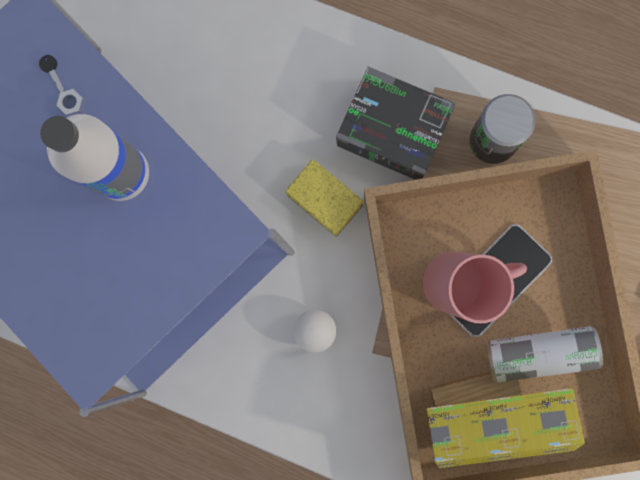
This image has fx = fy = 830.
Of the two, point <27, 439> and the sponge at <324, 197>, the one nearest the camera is the sponge at <324, 197>.
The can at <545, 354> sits 101.2 cm from the camera.
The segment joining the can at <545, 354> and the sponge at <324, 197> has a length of 34.6 cm.
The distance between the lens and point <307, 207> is 110.4 cm.
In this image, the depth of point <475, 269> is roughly 110.0 cm.
